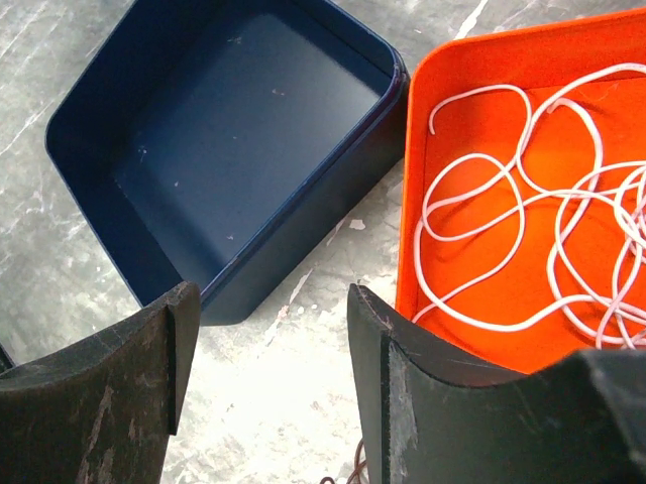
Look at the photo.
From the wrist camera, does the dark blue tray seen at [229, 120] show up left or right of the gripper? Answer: I'm going with left.
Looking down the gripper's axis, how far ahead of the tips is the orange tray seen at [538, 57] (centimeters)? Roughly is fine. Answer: About 10cm, forward only.
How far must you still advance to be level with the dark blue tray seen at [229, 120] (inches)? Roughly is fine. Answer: Around 7in forward.
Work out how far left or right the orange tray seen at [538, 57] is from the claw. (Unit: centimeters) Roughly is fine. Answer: My estimate is 11cm right.
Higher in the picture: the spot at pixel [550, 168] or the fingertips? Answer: The spot at pixel [550, 168] is higher in the picture.
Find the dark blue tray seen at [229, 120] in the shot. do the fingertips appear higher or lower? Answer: The fingertips are lower in the shot.
